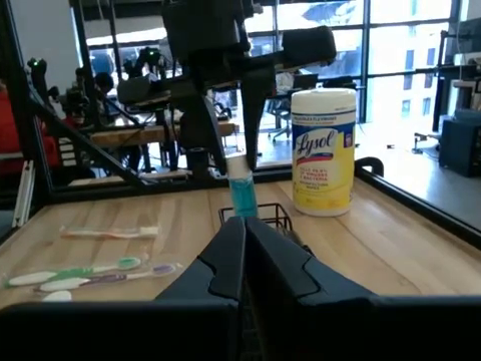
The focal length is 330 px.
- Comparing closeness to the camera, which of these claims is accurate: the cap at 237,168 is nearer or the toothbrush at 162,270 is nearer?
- the cap is nearer
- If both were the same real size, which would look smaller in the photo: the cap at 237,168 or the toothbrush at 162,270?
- the toothbrush
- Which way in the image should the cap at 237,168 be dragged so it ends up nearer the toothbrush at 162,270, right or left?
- left
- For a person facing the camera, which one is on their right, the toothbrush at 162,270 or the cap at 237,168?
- the toothbrush
